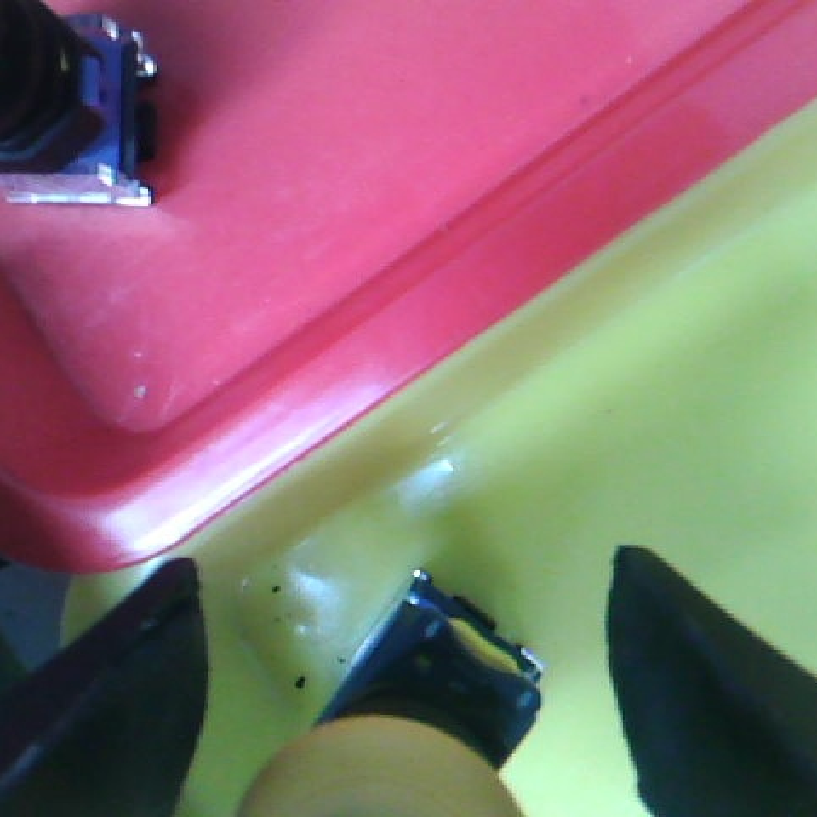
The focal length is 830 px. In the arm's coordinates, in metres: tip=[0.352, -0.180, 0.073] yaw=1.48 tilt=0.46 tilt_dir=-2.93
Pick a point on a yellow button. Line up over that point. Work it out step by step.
Yellow button: pixel (399, 758)
Spot straight below the gripper: (452, 566)
Error right in the picture ≈ 0.000 m
Error up in the picture ≈ -0.013 m
Picture right, in the arm's axes = (cos(yaw), sin(yaw)) = (cos(1.48), sin(1.48)) = (0.091, 0.996)
Picture up, in the arm's axes = (-sin(yaw), cos(yaw)) = (-0.996, 0.091)
Move = error right × picture right + error up × picture up = 0.000 × (0.091, 0.996) + (-0.013) × (-0.996, 0.091) = (0.013, -0.001) m
Target = tip + move = (0.352, -0.180) + (0.013, -0.001) = (0.365, -0.181) m
Distance to move = √(0.013² + (-0.001)²) = 0.013 m
Already lined up (within 0.02 m)? 0.013 < 0.02, so yes
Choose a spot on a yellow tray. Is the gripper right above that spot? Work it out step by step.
Yellow tray: pixel (714, 375)
Spot straight below the gripper: (452, 566)
Error right in the picture ≈ 0.053 m
Error up in the picture ≈ 0.036 m
Picture right, in the arm's axes = (cos(yaw), sin(yaw)) = (cos(1.48), sin(1.48)) = (0.091, 0.996)
Picture up, in the arm's axes = (-sin(yaw), cos(yaw)) = (-0.996, 0.091)
Move = error right × picture right + error up × picture up = 0.053 × (0.091, 0.996) + 0.036 × (-0.996, 0.091) = (-0.031, 0.056) m
Target = tip + move = (0.352, -0.180) + (-0.031, 0.056) = (0.321, -0.124) m
Distance to move = √((-0.031)² + 0.056²) = 0.064 m
Lined up (within 0.02 m)? 0.064 ≥ 0.02, so no
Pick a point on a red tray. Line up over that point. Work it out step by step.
Red tray: pixel (373, 205)
Spot straight below the gripper: (452, 566)
Error right in the picture ≈ -0.013 m
Error up in the picture ≈ 0.074 m
Picture right, in the arm's axes = (cos(yaw), sin(yaw)) = (cos(1.48), sin(1.48)) = (0.091, 0.996)
Picture up, in the arm's axes = (-sin(yaw), cos(yaw)) = (-0.996, 0.091)
Move = error right × picture right + error up × picture up = -0.013 × (0.091, 0.996) + 0.074 × (-0.996, 0.091) = (-0.075, -0.006) m
Target = tip + move = (0.352, -0.180) + (-0.075, -0.006) = (0.277, -0.186) m
Distance to move = √((-0.075)² + (-0.006)²) = 0.075 m
Already lined up (within 0.02 m)? 0.075 ≥ 0.02, so no
